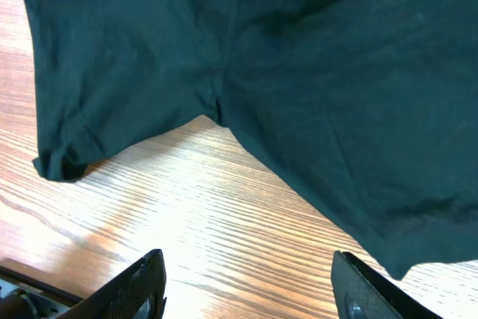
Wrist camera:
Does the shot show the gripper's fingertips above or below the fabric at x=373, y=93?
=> Below
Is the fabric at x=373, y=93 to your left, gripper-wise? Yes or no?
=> No
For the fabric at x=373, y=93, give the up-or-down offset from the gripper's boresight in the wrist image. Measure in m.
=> up: 0.009
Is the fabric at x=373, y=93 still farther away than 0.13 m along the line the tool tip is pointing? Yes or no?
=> Yes
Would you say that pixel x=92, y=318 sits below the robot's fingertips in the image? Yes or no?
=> Yes
